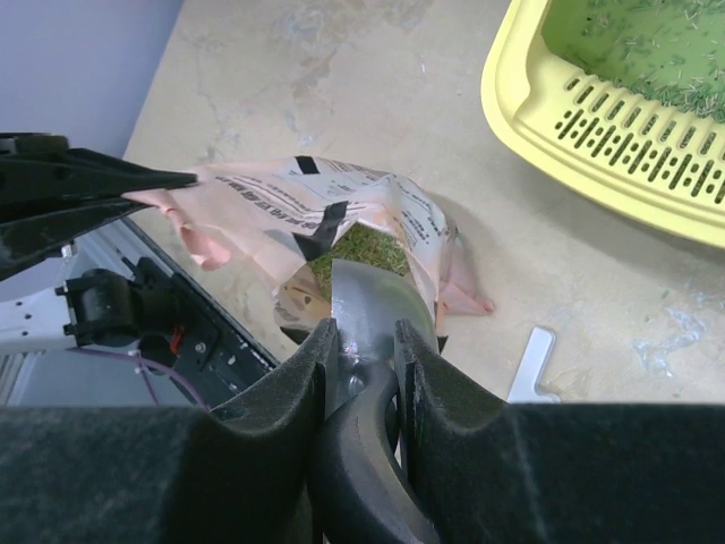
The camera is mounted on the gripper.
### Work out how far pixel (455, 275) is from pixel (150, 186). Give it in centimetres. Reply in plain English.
I get 27.4 centimetres.

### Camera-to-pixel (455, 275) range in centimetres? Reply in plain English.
43.0 centimetres.

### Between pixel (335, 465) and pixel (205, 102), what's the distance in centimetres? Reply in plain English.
I'd say 65.9 centimetres.

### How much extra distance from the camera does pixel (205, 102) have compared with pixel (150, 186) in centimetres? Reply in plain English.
That's about 35.1 centimetres.

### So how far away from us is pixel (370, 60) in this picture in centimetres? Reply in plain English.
50.1 centimetres or so.

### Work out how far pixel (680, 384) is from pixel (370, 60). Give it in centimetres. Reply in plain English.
I'd say 44.2 centimetres.

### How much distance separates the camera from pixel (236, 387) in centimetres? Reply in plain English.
It's 58.4 centimetres away.

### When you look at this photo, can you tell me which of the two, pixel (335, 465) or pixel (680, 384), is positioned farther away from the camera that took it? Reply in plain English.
Pixel (680, 384) lies farther out.

